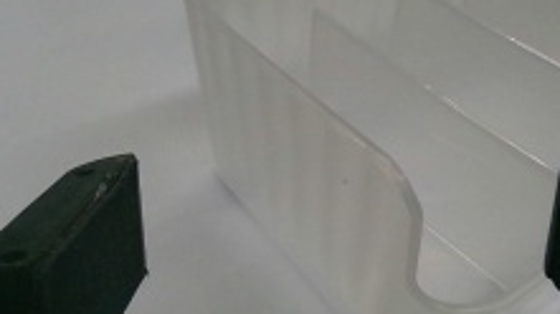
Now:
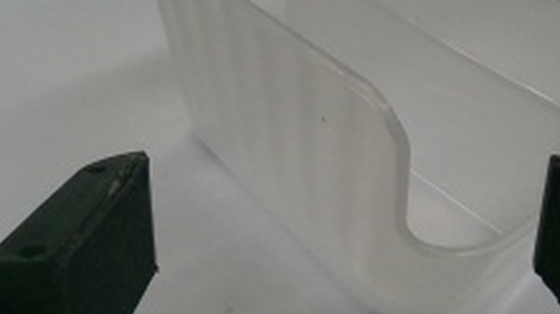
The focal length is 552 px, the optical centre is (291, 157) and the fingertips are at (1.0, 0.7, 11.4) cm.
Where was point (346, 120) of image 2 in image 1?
[365, 186]
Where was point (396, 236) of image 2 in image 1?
[405, 291]
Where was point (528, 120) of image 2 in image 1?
[530, 185]
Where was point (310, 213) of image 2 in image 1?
[325, 263]
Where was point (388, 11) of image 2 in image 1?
[406, 77]
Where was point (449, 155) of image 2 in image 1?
[458, 213]
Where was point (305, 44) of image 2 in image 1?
[330, 114]
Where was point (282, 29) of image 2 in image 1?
[312, 100]
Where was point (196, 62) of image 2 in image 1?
[227, 113]
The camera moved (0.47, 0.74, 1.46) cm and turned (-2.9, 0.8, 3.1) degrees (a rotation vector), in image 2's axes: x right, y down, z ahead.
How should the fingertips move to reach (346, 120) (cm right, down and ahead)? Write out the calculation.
In image 1: (365, 186)
Lens distortion: small
Corrected for the turn = (365, 186) rotated by (2.9, -0.8, -3.1) degrees = (358, 154)
Disparity in y = 154 - 120 = 34 px
Pixels from centre = 154 - 157 = -3 px
Depth = (focal length × move down - pixels from centre × move ahead) / disparity = (552 × 0.74 - (-3) × 1.46) / 34 = (408.48 - (-4.38)) / 34 = 412.86 / 34 = 12.1 cm
Right of the camera = (x - centre x) × depth / focal length = (346 - 291) × 12.1 / 552 = 1.2 cm
Down from the camera = (y - centre y) × depth / focal length = (120 - 157) × 12.1 / 552 = -0.8 cm
Offset = (right, down, depth) - fingertips = (1.2, -0.8, 12.1) - (1.0, 0.7, 11.4) = (0.2, -1.5, 0.7) cm
Between the fingers? maybe
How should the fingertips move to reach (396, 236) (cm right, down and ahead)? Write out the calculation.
In image 1: (405, 291)
Lens distortion: small
Corrected for the turn = (405, 291) rotated by (2.9, -0.8, -3.1) degrees = (402, 255)
Disparity in y = 255 - 236 = 19 px
Pixels from centre = 255 - 157 = 98 px
Depth = (focal length × move down - pixels from centre × move ahead) / disparity = (552 × 0.74 - 98 × 1.46) / 19 = (408.48 - 143.08) / 19 = 265.4 / 19 = 14.0 cm
Right of the camera = (x - centre x) × depth / focal length = (396 - 291) × 14.0 / 552 = 2.7 cm
Down from the camera = (y - centre y) × depth / focal length = (236 - 157) × 14.0 / 552 = 2.0 cm
Offset = (right, down, depth) - fingertips = (2.7, 2.0, 14.0) - (1.0, 0.7, 11.4) = (1.7, 1.3, 2.6) cm
Between the fingers? no
